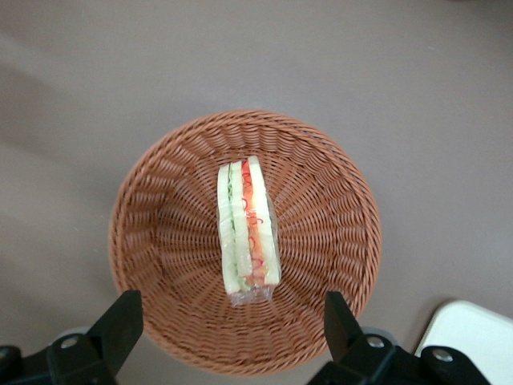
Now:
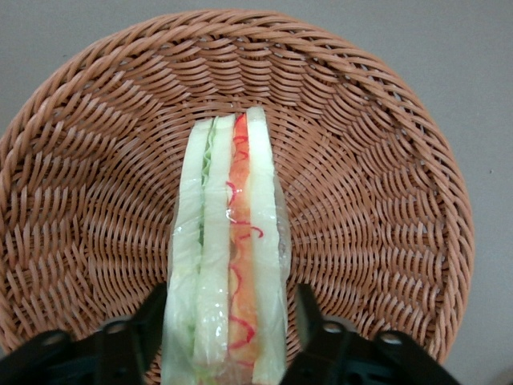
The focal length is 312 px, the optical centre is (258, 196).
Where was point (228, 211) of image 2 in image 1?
[245, 212]
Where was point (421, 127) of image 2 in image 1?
[342, 160]
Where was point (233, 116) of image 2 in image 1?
[240, 162]
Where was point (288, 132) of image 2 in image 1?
[272, 167]
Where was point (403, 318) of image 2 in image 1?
[351, 268]
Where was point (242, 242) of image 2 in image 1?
[253, 226]
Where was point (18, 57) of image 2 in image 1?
[113, 139]
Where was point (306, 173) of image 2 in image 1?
[285, 189]
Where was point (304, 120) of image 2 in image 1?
[281, 159]
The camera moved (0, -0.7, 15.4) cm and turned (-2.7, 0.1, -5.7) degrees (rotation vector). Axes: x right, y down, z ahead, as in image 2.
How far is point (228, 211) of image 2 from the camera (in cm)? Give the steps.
In image 1: (245, 212)
Lens distortion: small
With the camera's turn undone = (245, 212) rotated by (2.7, -0.1, 5.7) degrees = (244, 196)
Disparity in x = 244 - 228 = 16 px
Pixels from centre = 244 - 258 = -14 px
Depth = (focal length · move right - pixels from centre · move ahead) / disparity = (312 · 0 - (-14) · 15.4) / 16 = (0 - (-215.6)) / 16 = 215.6 / 16 = 13.5 cm
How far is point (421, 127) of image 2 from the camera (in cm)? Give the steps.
In image 1: (342, 160)
Lens distortion: small
With the camera's turn undone = (342, 160) rotated by (2.7, -0.1, 5.7) degrees = (346, 154)
Disparity in x = 346 - 421 = -75 px
Pixels from centre = 346 - 258 = 88 px
Depth = (focal length · move right - pixels from centre · move ahead) / disparity = (312 · 0 - 88 · 15.4) / (-75) = (0 - 1355.2) / (-75) = -1355.2 / (-75) = 18.1 cm
